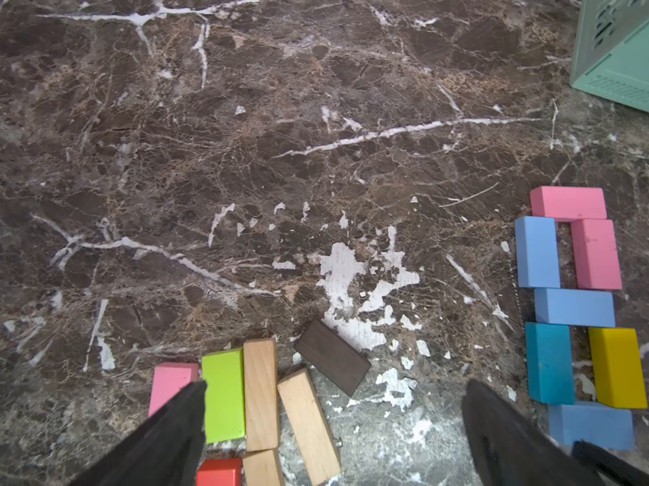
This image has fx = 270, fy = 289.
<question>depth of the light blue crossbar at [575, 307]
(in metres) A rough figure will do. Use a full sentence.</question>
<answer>In this image, the depth of the light blue crossbar at [575, 307] is roughly 0.23 m.</answer>
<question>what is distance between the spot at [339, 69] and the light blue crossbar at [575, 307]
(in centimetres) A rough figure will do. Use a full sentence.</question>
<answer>The distance of the spot at [339, 69] from the light blue crossbar at [575, 307] is about 31 cm.</answer>
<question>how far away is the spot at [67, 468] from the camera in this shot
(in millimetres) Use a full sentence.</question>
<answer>The spot at [67, 468] has a depth from the camera of 221 mm.</answer>
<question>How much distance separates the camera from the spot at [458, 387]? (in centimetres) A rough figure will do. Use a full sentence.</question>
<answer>From where the picture was taken, the spot at [458, 387] is about 23 cm away.</answer>
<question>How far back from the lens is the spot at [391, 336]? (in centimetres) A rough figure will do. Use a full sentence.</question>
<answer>From where the picture was taken, the spot at [391, 336] is about 24 cm away.</answer>
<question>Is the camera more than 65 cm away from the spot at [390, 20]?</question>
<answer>no</answer>
